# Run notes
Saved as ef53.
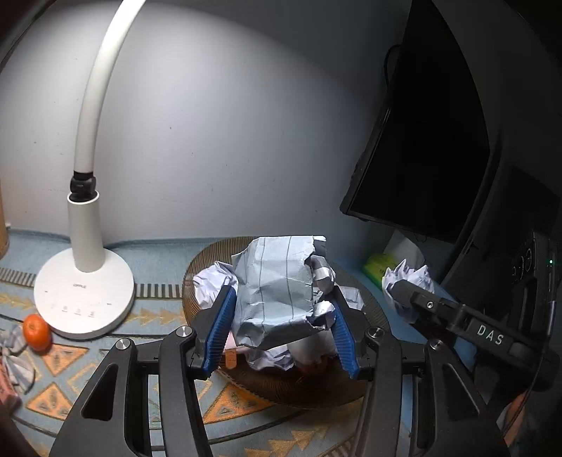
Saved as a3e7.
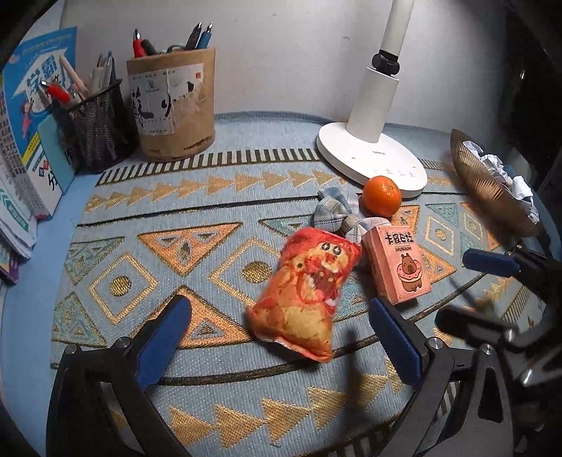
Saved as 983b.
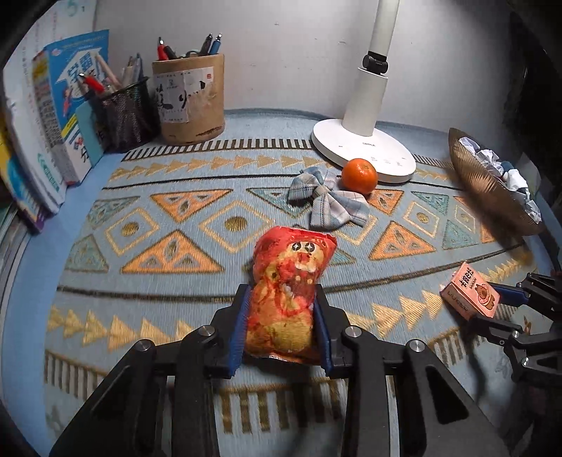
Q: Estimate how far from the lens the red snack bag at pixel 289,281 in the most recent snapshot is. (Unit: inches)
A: Close to 4.2 inches.
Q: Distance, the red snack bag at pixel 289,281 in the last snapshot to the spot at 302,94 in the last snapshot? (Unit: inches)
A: ~12.6 inches
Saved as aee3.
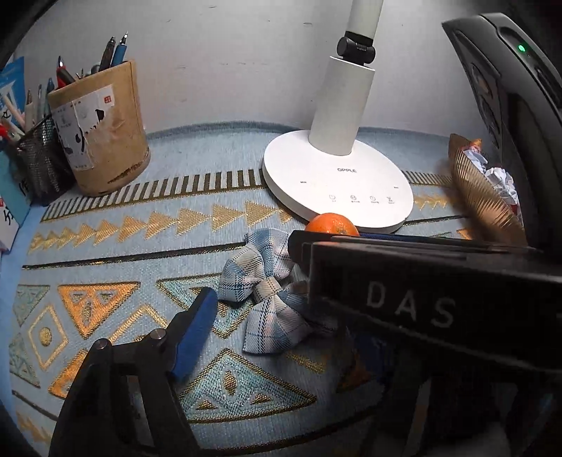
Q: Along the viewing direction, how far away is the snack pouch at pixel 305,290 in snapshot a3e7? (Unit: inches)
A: 4.3 inches, roughly.
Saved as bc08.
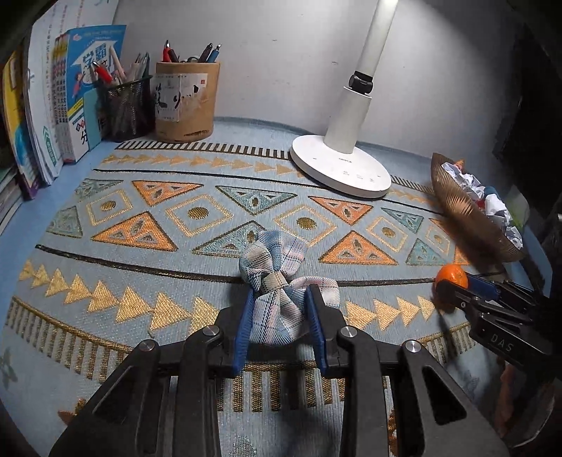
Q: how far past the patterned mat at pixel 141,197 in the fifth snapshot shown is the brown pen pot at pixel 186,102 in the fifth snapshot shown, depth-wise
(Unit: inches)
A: The brown pen pot at pixel 186,102 in the fifth snapshot shown is farther by 1.8 inches.
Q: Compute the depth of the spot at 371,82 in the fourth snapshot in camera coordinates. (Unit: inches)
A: It's about 6.0 inches away.
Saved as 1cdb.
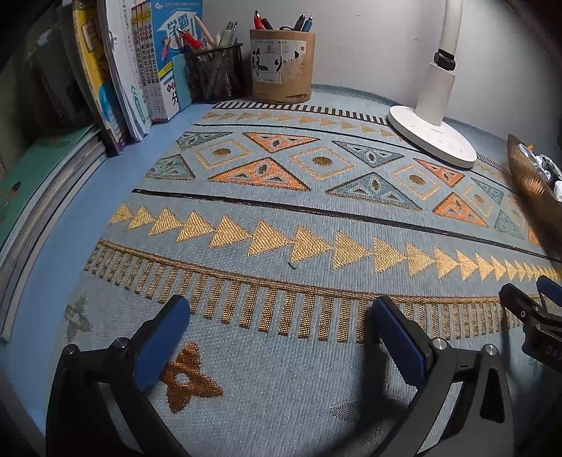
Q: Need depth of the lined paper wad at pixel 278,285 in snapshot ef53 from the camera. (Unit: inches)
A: 3.6 inches or so.
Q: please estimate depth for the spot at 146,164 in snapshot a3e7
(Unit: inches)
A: Looks like 7.9 inches.
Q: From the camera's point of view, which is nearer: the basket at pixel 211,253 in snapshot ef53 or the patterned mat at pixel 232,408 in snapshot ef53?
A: The patterned mat sits closer.
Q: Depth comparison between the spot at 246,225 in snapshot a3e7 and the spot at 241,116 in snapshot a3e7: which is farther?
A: Farther: the spot at 241,116 in snapshot a3e7
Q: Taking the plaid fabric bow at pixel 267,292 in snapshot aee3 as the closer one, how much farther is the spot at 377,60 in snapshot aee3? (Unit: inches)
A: Just about 3.2 inches.
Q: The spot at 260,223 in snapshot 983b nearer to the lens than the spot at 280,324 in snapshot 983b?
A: No
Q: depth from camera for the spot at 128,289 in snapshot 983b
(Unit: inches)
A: 5.0 inches, roughly.
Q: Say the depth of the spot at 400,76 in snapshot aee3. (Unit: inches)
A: 8.2 inches, roughly.
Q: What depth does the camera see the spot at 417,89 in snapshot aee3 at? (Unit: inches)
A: That's 8.9 inches.
